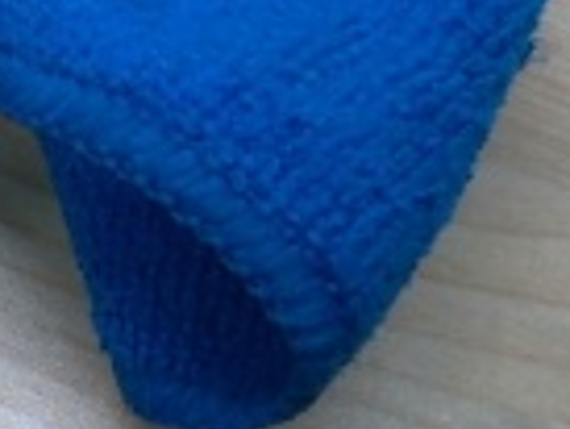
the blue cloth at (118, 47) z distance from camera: 8.5 centimeters
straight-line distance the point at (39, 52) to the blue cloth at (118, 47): 0.8 centimeters
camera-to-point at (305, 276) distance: 7.8 centimeters
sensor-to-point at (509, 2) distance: 9.9 centimeters
